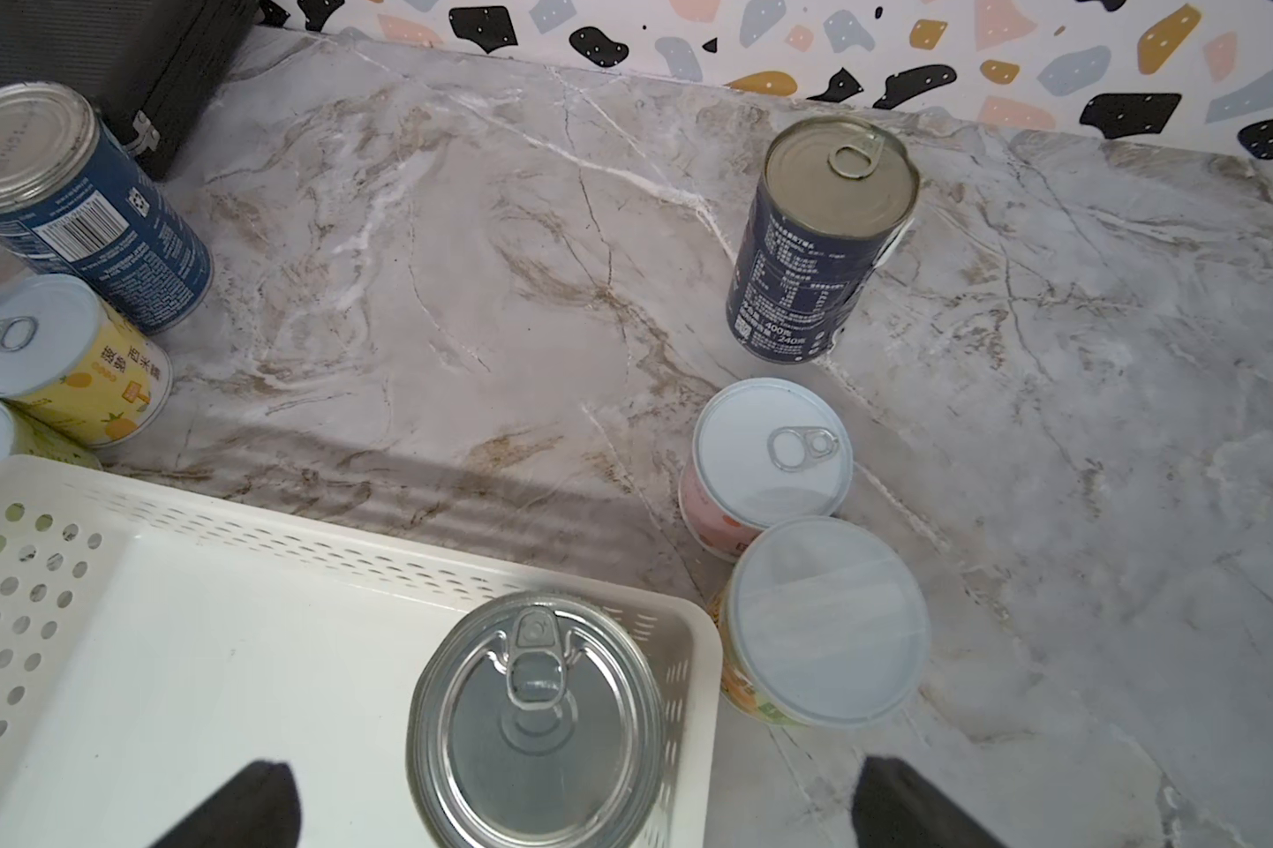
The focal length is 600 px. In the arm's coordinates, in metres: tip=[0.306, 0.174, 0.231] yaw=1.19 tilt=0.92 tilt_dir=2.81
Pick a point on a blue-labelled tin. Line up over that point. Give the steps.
Blue-labelled tin: at (536, 743)
Spot straight below the gripper: (604, 778)
Offset right in the picture ≈ -0.022 m
Offset up in the picture ≈ 0.009 m
Picture right, in the arm's axes = (cos(yaw), sin(yaw)) = (cos(1.19), sin(1.19)) = (0.372, 0.928)
Picture up, in the arm's axes = (-sin(yaw), cos(yaw)) = (-0.928, 0.372)
Move = offset right × picture right + offset up × picture up = -0.022 × (0.372, 0.928) + 0.009 × (-0.928, 0.372) = (-0.017, -0.017) m
New position = tip + move = (0.306, 0.174) + (-0.017, -0.017) = (0.289, 0.157) m
Length of the move = √((-0.017)² + (-0.017)²) = 0.024 m
Lined up already (within 0.02 m)? 0.024 ≥ 0.02, so no
